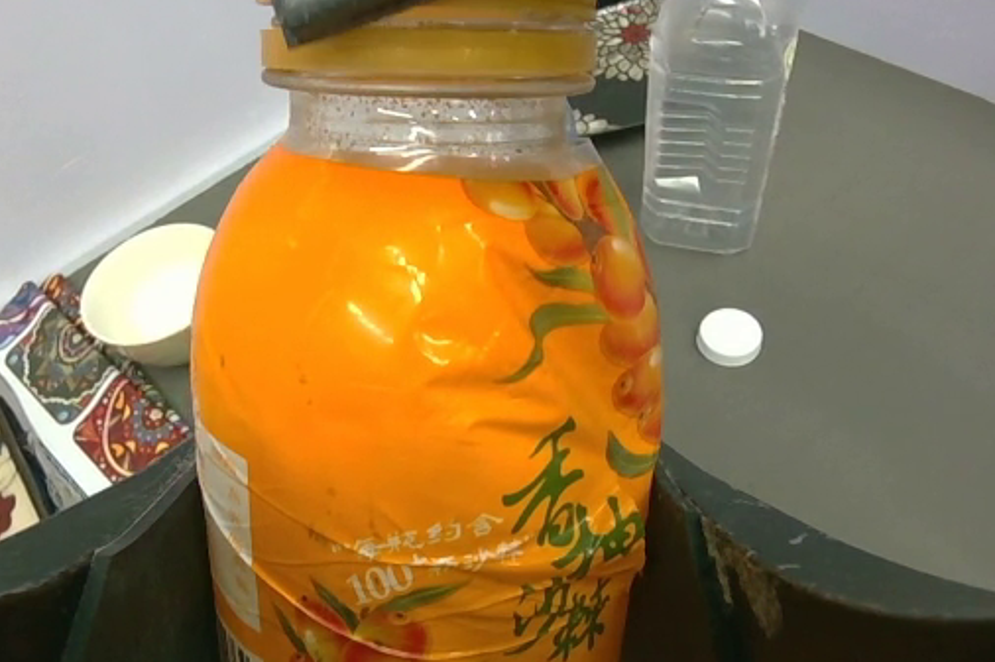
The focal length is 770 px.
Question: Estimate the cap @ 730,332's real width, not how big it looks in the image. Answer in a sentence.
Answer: It measures about 1.6 inches.

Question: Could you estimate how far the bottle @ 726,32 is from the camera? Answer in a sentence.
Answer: It's roughly 17.1 inches from the lens.

